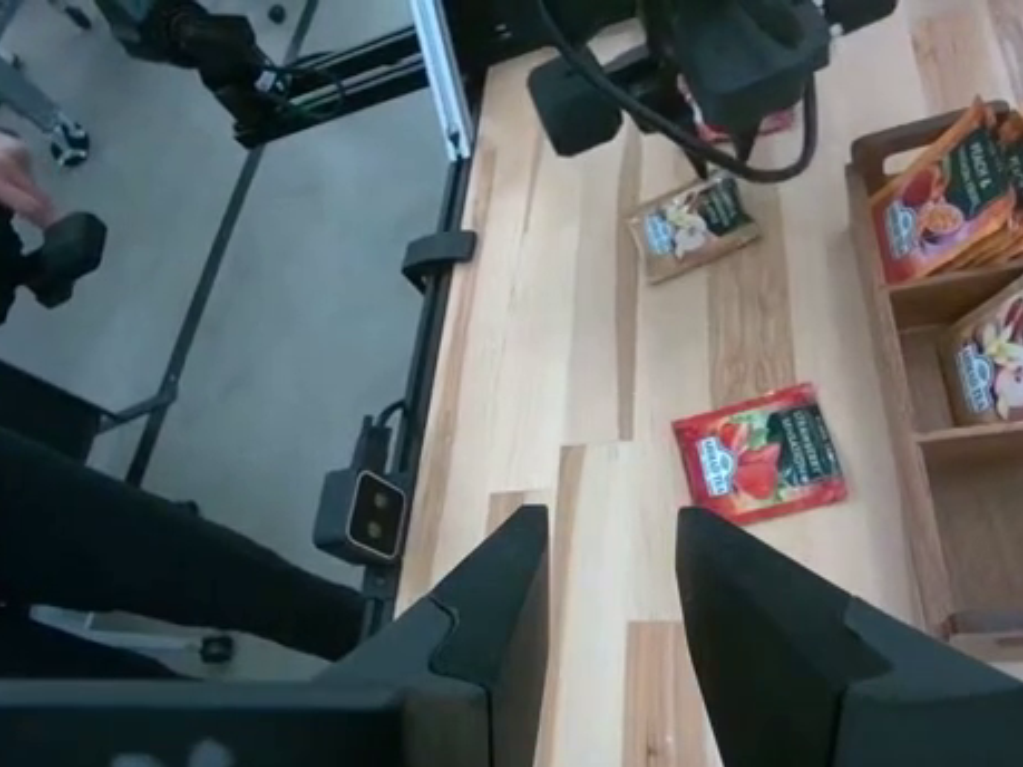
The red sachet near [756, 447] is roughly 7cm across.
